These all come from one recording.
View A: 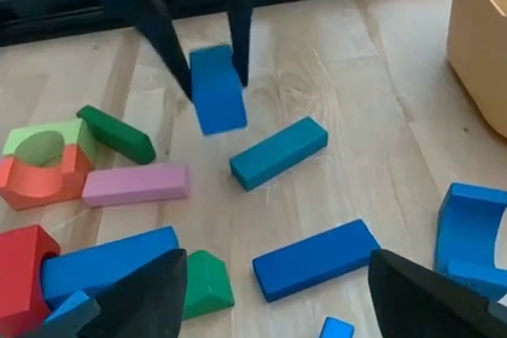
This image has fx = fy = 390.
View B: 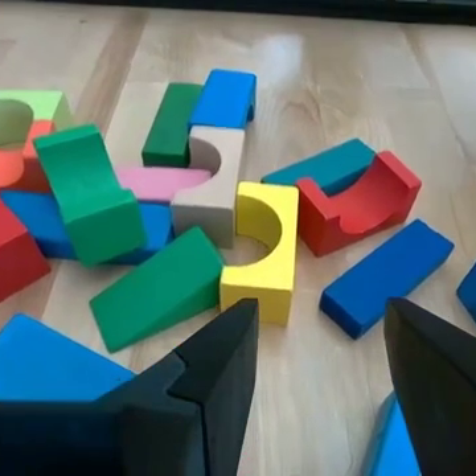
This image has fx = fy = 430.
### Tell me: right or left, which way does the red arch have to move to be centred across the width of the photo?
left

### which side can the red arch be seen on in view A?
left

